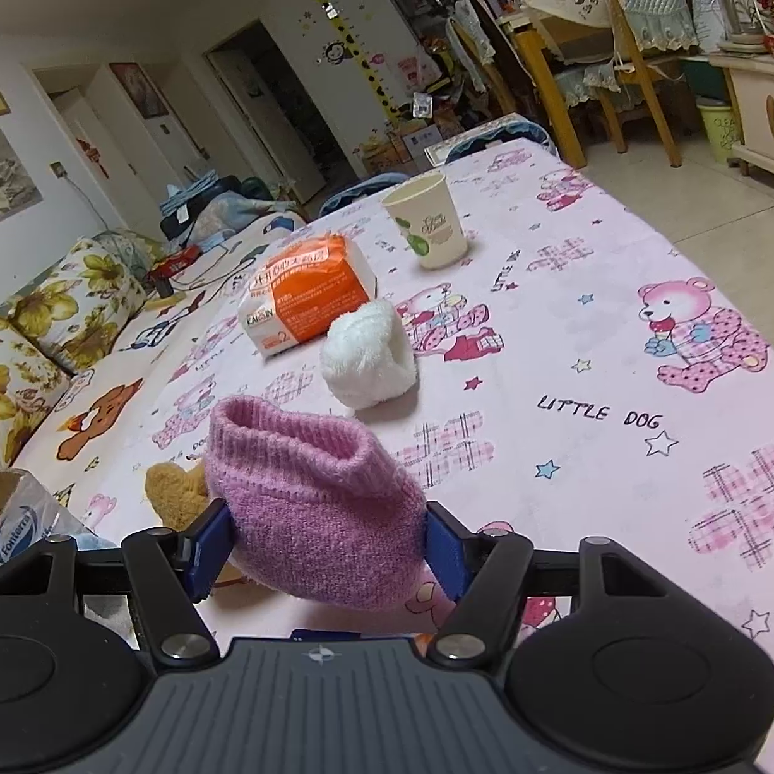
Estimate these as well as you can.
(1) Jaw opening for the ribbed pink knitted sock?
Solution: 55 millimetres
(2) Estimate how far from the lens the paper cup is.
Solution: 351 millimetres
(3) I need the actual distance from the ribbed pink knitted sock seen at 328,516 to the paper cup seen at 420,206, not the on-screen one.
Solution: 313 millimetres
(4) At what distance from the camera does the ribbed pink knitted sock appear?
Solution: 110 millimetres
